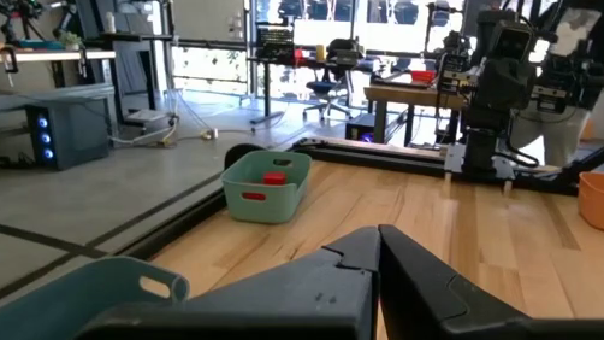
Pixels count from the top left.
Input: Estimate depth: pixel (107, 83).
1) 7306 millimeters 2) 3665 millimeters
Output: 2) 3665 millimeters
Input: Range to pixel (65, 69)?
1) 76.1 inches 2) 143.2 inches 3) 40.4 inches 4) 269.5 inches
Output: 2) 143.2 inches
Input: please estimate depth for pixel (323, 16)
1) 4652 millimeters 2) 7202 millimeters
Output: 1) 4652 millimeters
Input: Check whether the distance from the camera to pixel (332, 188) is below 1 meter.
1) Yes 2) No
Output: 1) Yes
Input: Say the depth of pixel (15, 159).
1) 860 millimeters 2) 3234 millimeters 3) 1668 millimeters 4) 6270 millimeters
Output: 2) 3234 millimeters
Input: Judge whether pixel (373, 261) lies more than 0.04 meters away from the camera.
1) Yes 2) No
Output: 1) Yes
